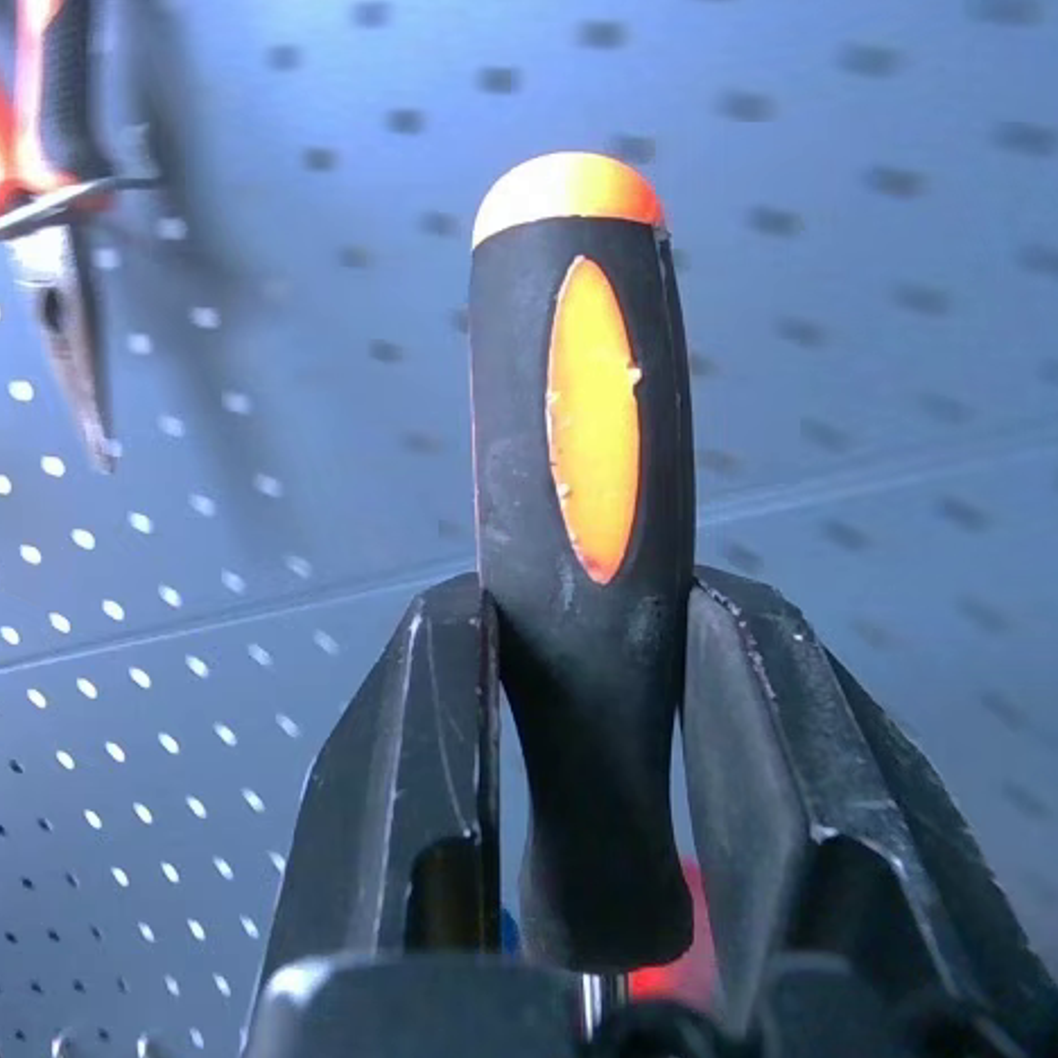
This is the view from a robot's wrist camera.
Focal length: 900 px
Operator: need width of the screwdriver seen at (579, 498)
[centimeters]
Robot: 2.2 centimeters
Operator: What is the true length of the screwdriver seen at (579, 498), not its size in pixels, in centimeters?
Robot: 8.9 centimeters
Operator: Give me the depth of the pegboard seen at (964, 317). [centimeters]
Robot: 19.5 centimeters
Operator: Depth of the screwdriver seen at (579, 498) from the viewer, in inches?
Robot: 3.5 inches
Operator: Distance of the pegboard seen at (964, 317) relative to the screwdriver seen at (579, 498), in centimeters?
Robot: 14.8 centimeters
